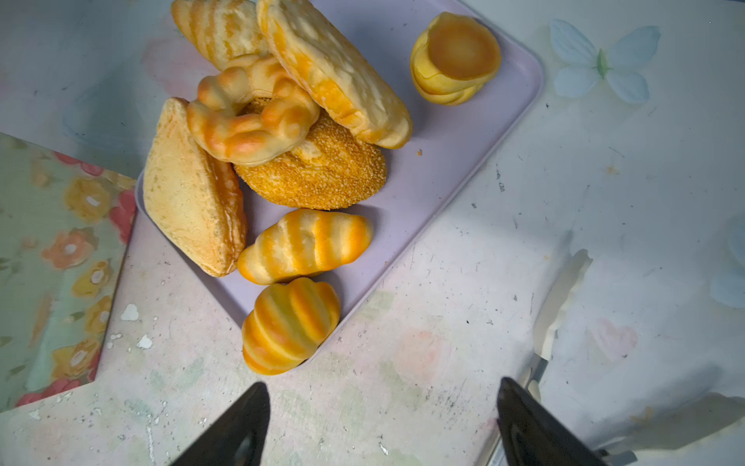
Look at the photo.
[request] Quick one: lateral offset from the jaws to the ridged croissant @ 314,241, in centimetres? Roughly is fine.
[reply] left: 5
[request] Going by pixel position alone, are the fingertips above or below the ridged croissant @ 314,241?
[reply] below
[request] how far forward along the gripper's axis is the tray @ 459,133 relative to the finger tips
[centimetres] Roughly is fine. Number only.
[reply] 22
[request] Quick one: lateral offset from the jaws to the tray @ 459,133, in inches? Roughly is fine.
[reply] right: 3
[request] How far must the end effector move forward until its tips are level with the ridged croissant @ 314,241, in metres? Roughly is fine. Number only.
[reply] 0.15
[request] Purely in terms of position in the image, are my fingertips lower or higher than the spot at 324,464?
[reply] higher
